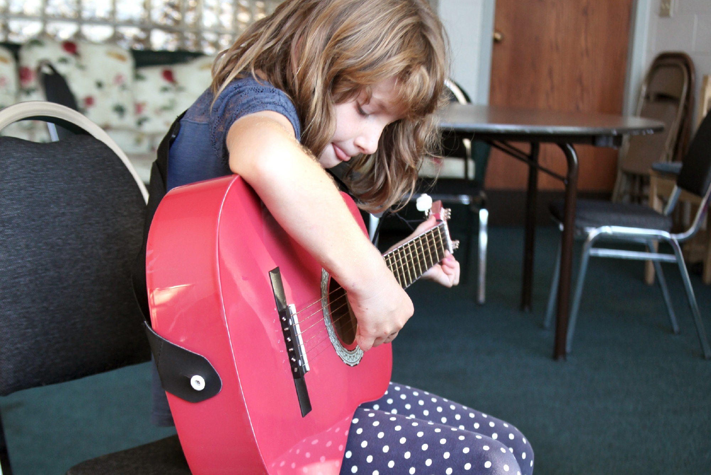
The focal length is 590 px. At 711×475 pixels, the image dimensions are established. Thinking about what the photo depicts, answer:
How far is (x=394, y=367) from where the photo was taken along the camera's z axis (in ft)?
6.28

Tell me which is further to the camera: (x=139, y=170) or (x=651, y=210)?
(x=139, y=170)

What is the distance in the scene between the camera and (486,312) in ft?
7.92

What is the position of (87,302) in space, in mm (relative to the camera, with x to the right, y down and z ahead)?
(-351, 85, 768)

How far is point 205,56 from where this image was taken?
3.51 metres

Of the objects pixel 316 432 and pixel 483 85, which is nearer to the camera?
pixel 316 432

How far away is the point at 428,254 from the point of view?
0.95 metres

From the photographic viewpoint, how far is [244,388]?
1.73 ft

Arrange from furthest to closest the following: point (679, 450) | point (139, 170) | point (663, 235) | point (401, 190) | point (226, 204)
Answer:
point (139, 170), point (663, 235), point (679, 450), point (401, 190), point (226, 204)

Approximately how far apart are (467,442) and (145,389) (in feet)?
4.62

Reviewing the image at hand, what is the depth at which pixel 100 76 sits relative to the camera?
10.5ft

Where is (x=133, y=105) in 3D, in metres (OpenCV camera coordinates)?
(-1.24, -0.74, 3.27)

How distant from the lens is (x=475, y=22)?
369cm

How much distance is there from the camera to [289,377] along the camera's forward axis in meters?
0.60

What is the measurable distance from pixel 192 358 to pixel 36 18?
3.66 m

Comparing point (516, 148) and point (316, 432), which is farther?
point (516, 148)

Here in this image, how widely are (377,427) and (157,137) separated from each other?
2928mm

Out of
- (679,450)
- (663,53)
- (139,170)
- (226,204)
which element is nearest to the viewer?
(226,204)

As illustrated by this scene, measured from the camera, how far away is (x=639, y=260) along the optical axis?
320cm

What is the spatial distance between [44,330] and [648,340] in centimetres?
206

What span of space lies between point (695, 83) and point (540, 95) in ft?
3.00

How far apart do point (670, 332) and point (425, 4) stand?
1952 mm

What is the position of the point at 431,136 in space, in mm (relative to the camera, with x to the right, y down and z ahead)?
(124, -164, 950)
